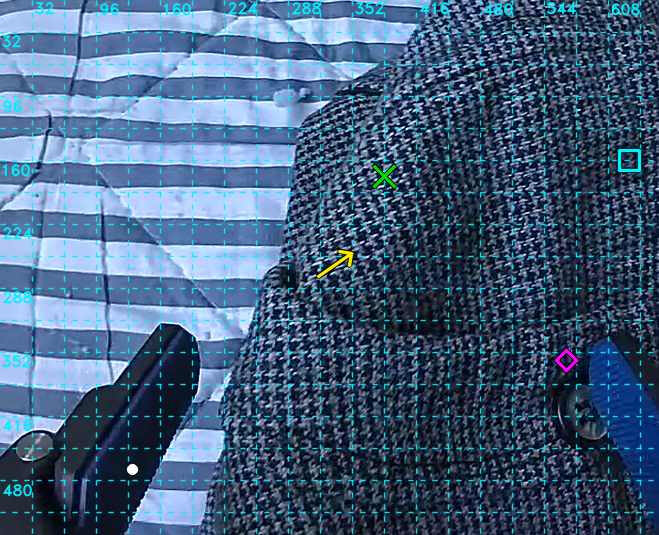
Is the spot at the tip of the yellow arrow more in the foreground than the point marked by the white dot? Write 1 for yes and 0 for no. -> 0
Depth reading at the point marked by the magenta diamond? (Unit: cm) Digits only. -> 12.0
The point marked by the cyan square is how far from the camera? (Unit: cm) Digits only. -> 12.5
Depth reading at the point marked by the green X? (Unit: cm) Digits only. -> 12.0
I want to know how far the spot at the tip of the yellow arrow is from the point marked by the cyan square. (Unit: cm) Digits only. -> 7.5
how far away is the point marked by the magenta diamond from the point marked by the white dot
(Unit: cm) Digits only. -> 9.4
